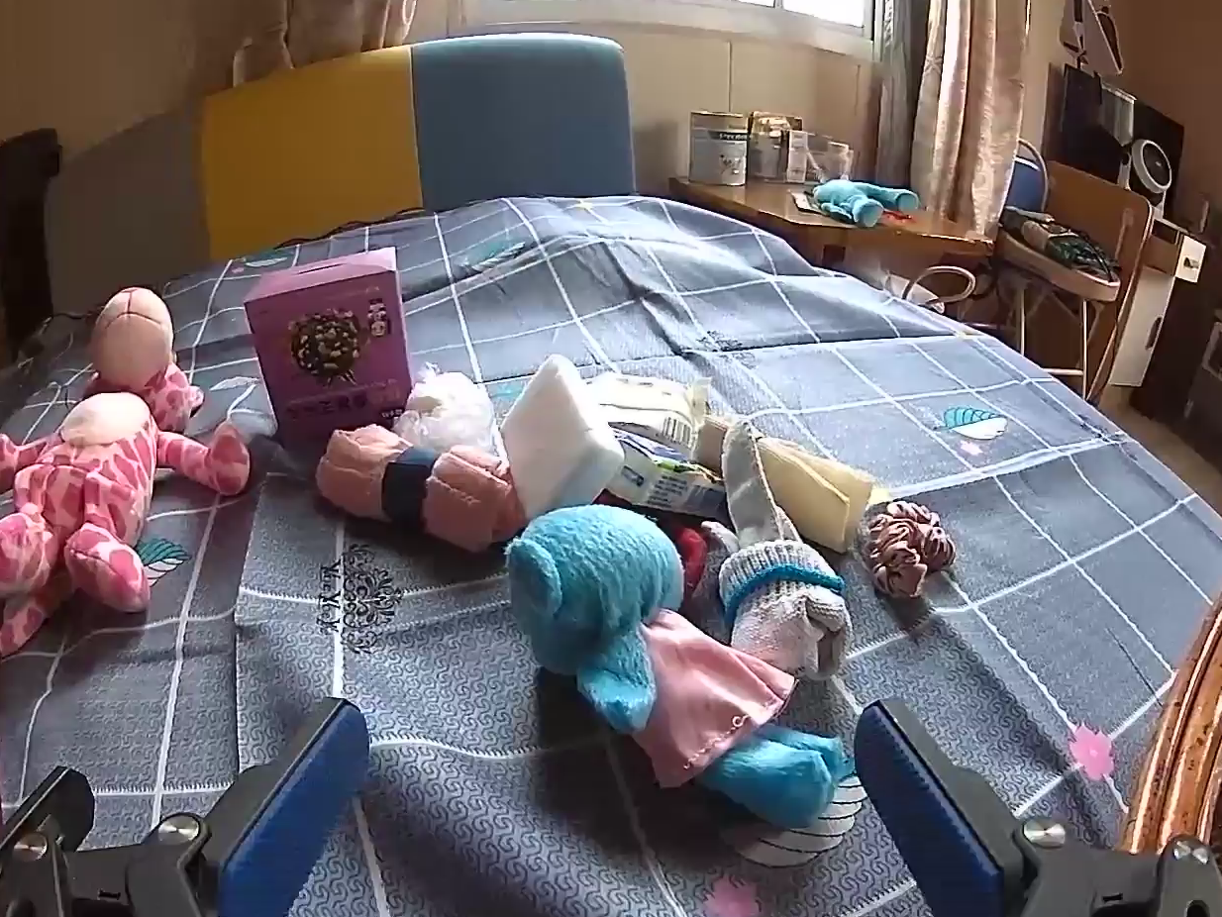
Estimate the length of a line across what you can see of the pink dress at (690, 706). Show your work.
True span ~ 5.0 cm
Endpoints: (654, 771), (725, 645)
Apparent span = sqrt((725 - 654)**2 + (771 - 645)**2) = 145 px
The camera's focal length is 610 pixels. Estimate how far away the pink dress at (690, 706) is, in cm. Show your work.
Distance = focal length * true span / apparent span = 610 * 5.0 / 145 = 21.0 cm
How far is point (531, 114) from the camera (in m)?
0.85
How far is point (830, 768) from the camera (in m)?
0.19
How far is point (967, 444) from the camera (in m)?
0.40
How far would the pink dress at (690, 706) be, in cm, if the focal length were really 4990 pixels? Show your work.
Distance = focal length * true span / apparent span = 4990 * 5.0 / 145 = 172.1 cm
